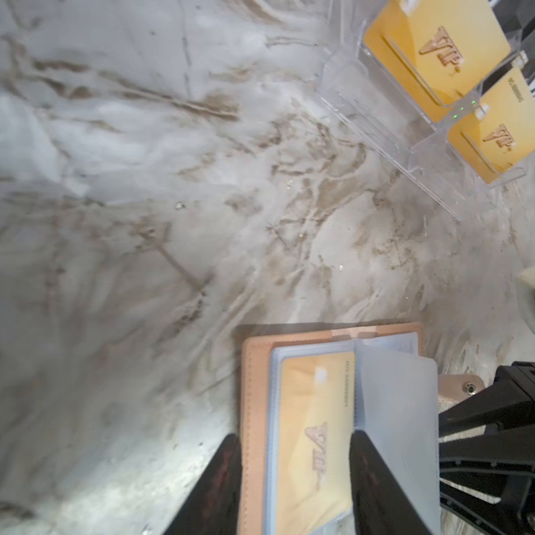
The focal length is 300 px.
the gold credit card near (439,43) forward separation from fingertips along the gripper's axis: 16 centimeters.
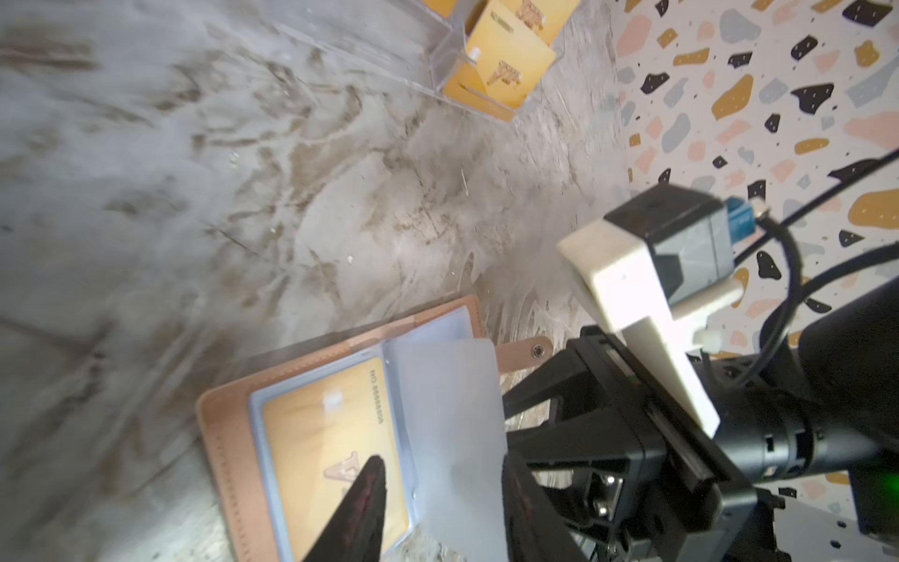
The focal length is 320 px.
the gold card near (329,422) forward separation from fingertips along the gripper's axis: 4 centimeters.
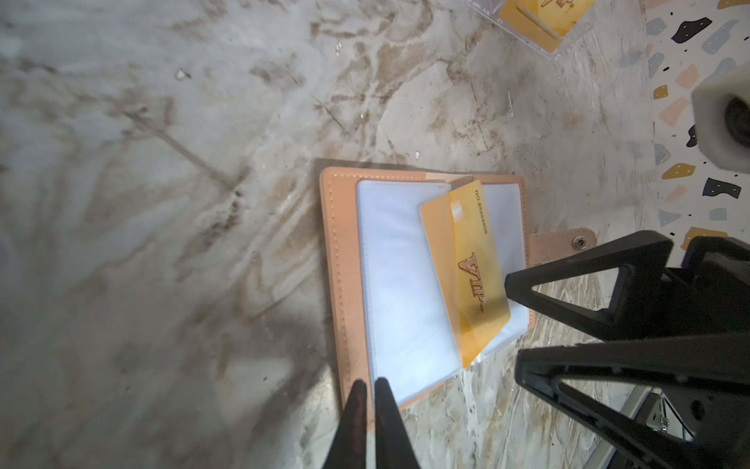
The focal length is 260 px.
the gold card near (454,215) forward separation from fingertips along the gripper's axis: 7 centimeters.
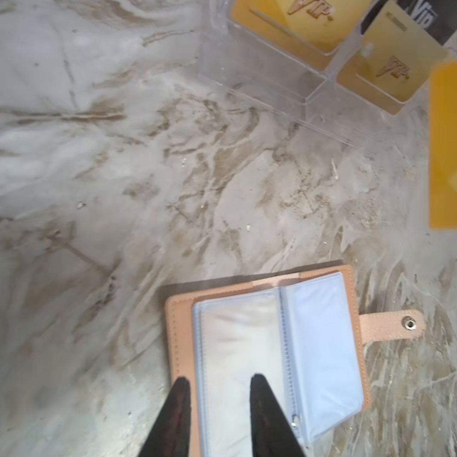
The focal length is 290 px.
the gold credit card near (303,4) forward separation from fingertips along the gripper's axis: 16 centimeters.
